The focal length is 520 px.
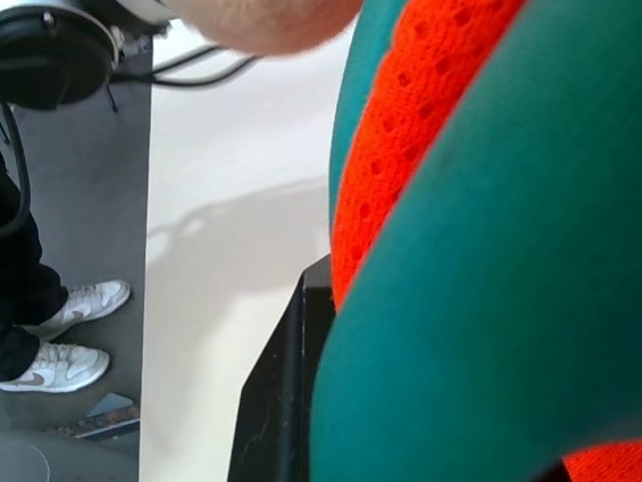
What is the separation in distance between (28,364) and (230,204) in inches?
41.18

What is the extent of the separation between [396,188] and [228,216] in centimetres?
32.6

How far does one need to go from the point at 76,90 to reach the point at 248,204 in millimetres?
152

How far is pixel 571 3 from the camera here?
0.04 m

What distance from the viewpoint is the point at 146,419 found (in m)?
0.29

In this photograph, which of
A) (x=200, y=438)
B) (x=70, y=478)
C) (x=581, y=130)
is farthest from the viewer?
(x=70, y=478)

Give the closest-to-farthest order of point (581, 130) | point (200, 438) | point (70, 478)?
point (581, 130) < point (200, 438) < point (70, 478)

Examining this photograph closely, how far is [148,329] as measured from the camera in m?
0.33

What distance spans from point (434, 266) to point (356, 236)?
0.049 feet

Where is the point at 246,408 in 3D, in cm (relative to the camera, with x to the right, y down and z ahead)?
(-1.0, 2.2, 6.9)

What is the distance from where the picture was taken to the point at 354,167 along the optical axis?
0.207 ft

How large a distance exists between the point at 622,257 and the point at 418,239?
1.8 cm

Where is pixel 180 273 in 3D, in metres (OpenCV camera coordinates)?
(-0.094, 0.021, 0.350)

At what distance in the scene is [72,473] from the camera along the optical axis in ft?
1.30

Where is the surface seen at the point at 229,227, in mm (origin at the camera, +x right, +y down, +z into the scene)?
(-65, -10, 371)

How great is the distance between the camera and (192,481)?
26.1 centimetres

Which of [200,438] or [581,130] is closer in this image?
[581,130]

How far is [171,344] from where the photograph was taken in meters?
0.31

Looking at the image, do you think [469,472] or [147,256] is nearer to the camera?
[469,472]

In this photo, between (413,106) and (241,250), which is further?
(241,250)

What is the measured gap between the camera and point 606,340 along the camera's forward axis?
0.05 meters

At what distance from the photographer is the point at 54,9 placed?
0.730 ft

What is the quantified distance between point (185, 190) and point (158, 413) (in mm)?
181
